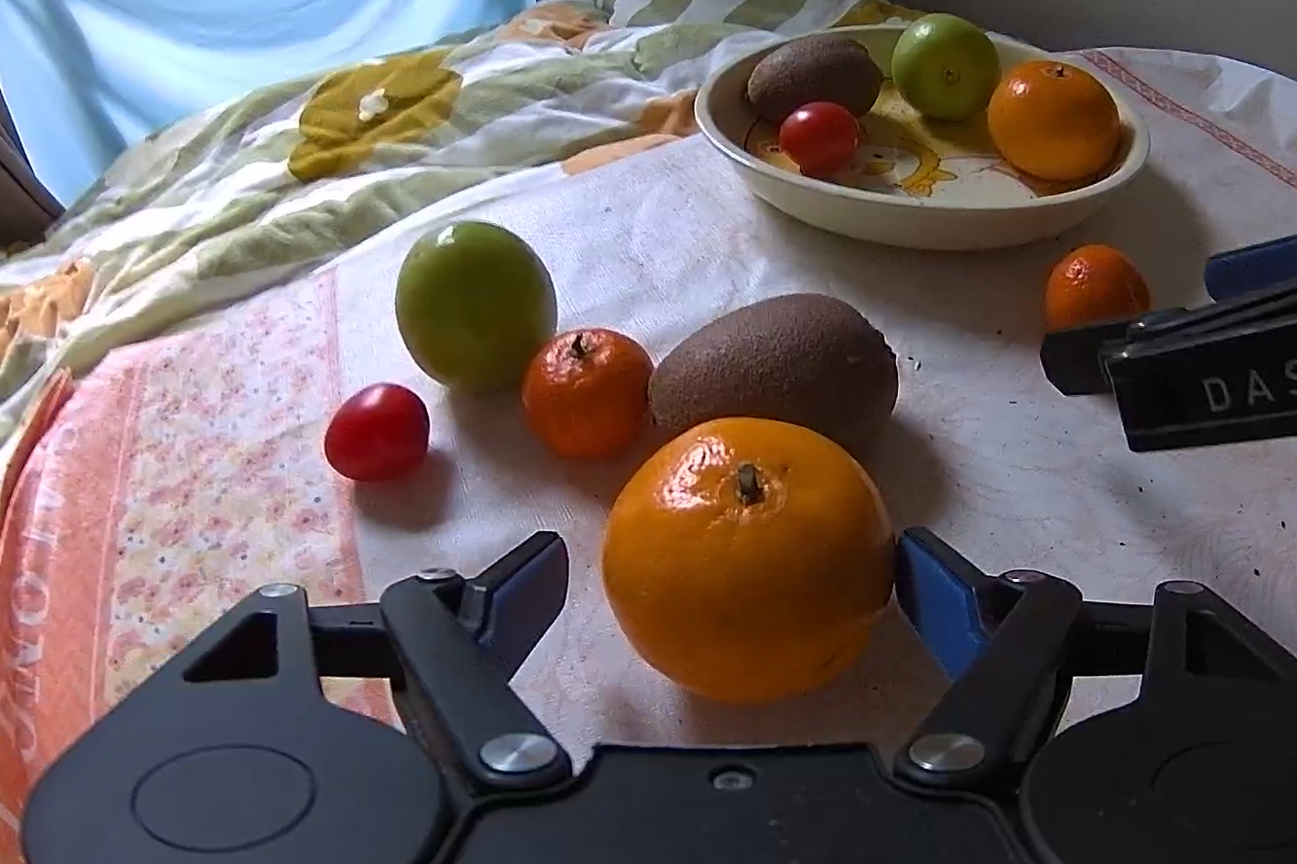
> Would you mind estimating how wide the large glossy orange at pixel (746, 545) is?
5.3 centimeters
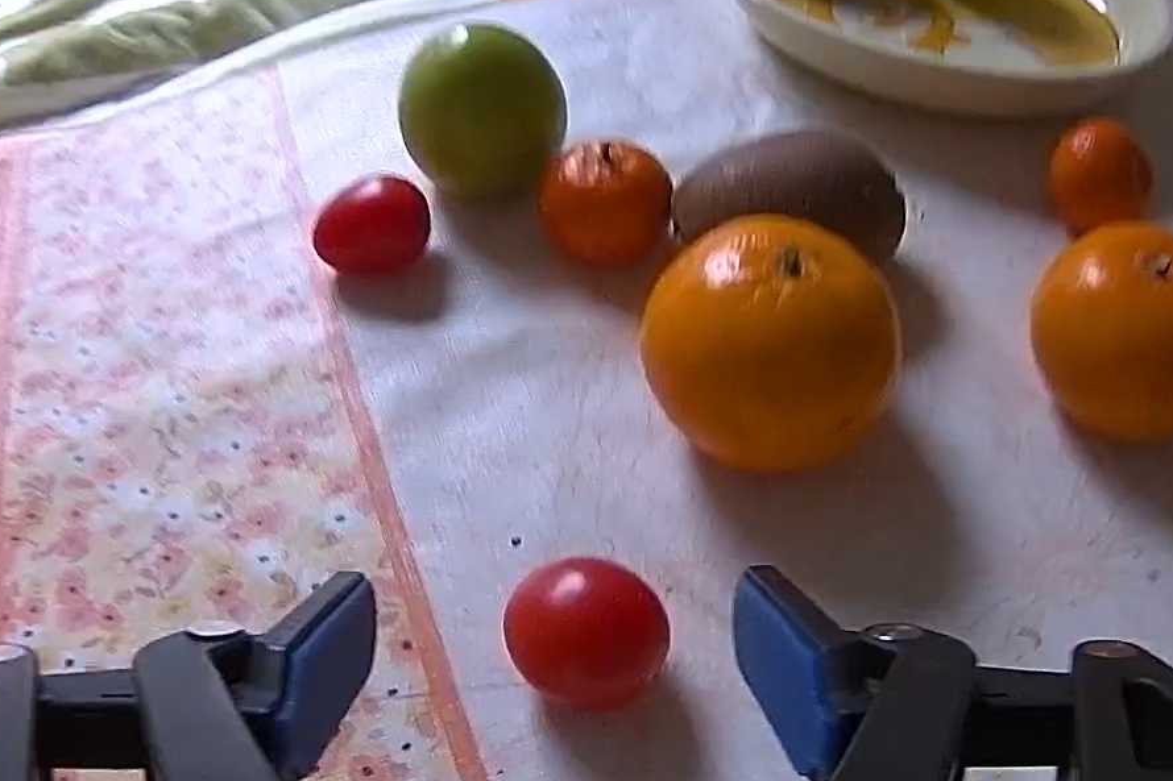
> Would you mind estimating how wide the round red tomato at pixel (588, 635) is?
3.2 centimeters
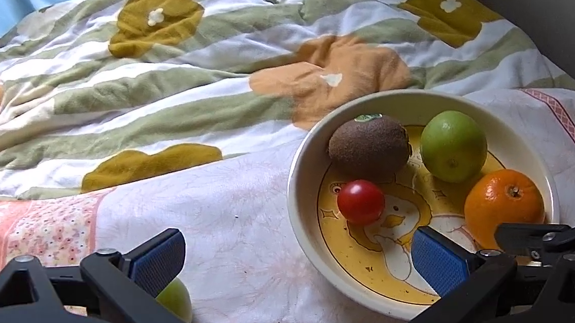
> Would you mind estimating how wide the cherry tomato is?
3.3 centimeters
